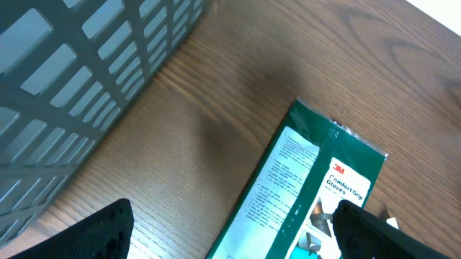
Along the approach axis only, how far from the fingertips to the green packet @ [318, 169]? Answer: Something like 15.9 cm.
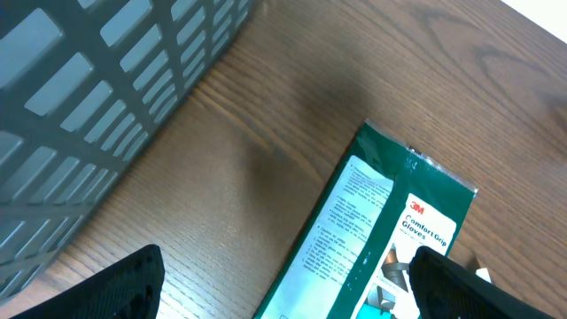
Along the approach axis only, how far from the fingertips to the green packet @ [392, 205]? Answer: Something like 16.2 cm.
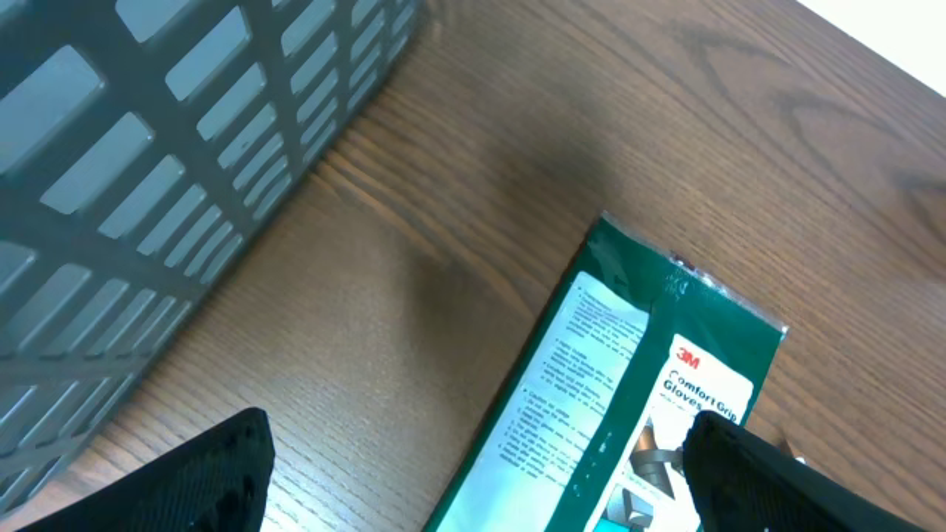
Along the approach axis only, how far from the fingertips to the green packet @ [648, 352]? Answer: Something like 16.1 cm.
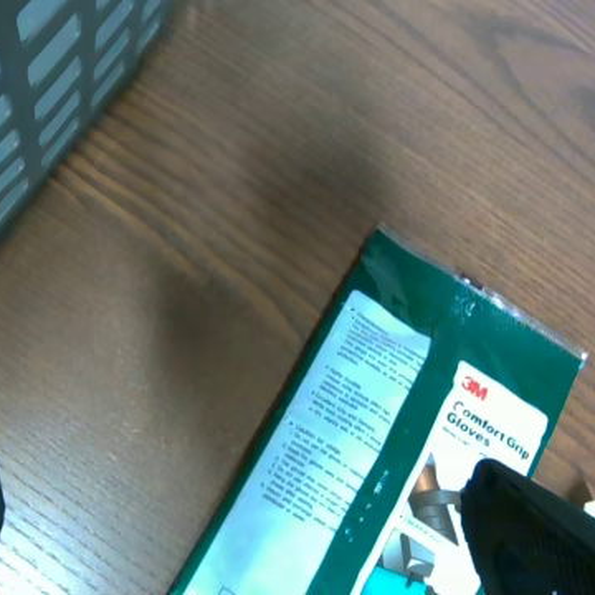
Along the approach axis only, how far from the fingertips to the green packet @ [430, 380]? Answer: Something like 16.3 cm.
